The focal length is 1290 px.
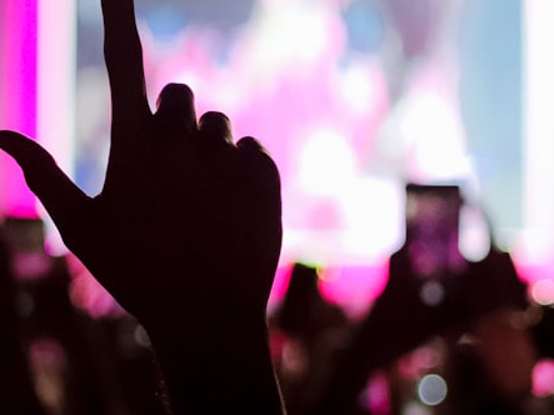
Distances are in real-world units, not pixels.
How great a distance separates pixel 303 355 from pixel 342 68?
3815mm

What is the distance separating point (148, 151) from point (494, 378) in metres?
1.07

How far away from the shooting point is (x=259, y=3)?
20.3 ft

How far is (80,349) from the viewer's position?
7.24 ft

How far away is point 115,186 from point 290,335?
4.63 feet

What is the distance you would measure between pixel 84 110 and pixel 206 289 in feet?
18.0

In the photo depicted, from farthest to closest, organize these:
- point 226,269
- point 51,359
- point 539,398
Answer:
1. point 51,359
2. point 539,398
3. point 226,269

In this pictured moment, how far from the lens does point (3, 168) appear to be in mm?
6436

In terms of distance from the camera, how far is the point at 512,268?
1521mm

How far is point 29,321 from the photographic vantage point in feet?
7.04

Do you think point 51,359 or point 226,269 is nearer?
point 226,269

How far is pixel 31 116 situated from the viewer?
6.33m

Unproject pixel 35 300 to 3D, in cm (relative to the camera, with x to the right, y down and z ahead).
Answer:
(-41, 16, 219)

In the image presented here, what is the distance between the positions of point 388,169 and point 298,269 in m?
3.95

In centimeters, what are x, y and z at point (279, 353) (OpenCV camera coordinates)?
(0, 31, 276)

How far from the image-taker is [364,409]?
2305 millimetres

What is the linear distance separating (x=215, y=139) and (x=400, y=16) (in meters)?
5.41

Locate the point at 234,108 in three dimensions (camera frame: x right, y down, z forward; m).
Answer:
(-0.20, -0.47, 6.08)

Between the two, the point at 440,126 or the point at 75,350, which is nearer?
the point at 75,350

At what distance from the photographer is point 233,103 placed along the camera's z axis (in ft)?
19.9

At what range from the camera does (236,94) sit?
239 inches

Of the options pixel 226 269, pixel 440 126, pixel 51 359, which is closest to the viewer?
pixel 226 269
